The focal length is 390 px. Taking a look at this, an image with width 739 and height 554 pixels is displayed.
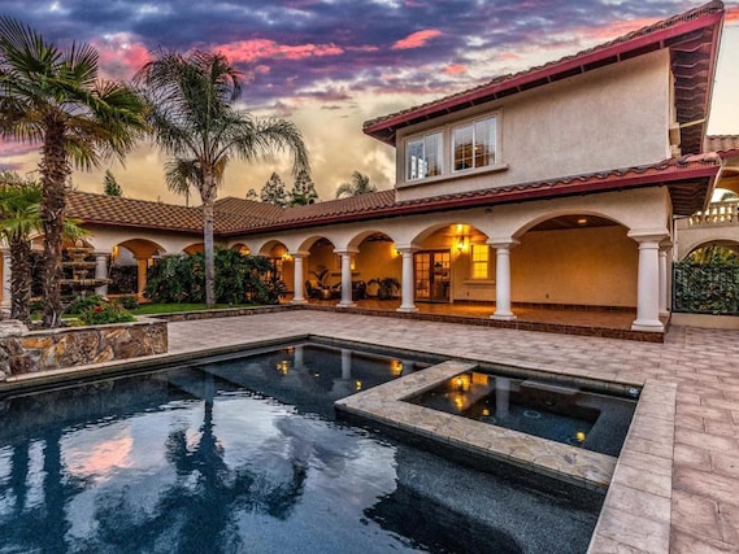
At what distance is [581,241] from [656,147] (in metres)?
4.67

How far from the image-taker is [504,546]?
254cm

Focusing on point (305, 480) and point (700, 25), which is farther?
point (700, 25)

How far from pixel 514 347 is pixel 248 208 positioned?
2236cm

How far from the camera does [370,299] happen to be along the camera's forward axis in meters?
19.3

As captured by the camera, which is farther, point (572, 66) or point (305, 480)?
point (572, 66)

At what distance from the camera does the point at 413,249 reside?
1291 centimetres

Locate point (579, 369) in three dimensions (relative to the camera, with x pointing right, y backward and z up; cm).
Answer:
(341, -632, -150)

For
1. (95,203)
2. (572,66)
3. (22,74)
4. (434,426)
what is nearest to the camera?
(434,426)

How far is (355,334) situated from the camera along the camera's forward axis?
992 centimetres

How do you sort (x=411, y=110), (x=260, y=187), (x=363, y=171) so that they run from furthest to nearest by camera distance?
(x=260, y=187) > (x=363, y=171) > (x=411, y=110)

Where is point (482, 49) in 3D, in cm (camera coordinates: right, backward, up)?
(391, -1349, 788)

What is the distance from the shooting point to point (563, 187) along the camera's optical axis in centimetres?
909

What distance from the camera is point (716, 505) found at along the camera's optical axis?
105 inches

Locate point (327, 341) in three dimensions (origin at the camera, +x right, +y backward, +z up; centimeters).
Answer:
(-102, -951, -159)

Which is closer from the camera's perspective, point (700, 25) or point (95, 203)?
point (700, 25)

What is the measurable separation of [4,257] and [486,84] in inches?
634

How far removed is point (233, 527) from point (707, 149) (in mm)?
20123

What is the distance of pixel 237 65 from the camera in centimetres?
1359

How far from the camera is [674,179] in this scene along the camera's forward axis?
780 centimetres

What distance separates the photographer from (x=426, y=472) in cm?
349

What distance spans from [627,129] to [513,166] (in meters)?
2.89

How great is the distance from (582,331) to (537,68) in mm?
7231
